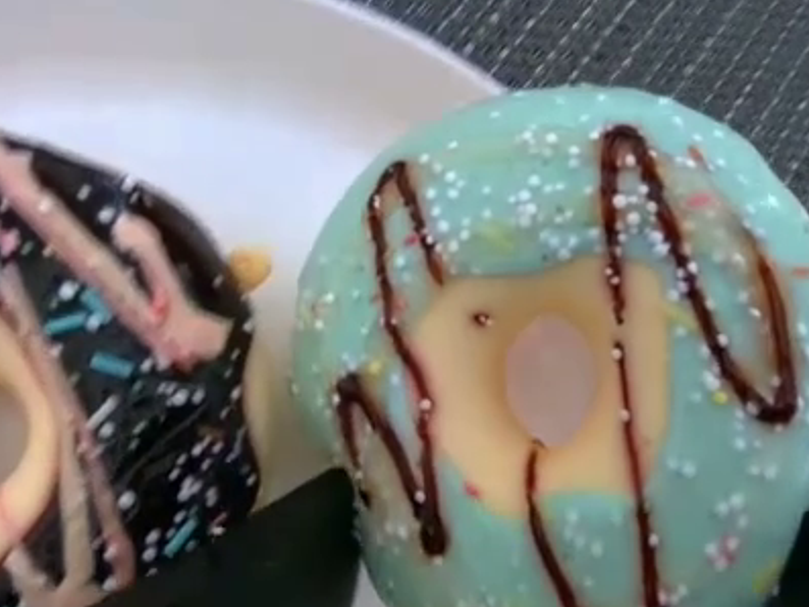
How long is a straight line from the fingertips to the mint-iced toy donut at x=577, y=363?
3 centimetres
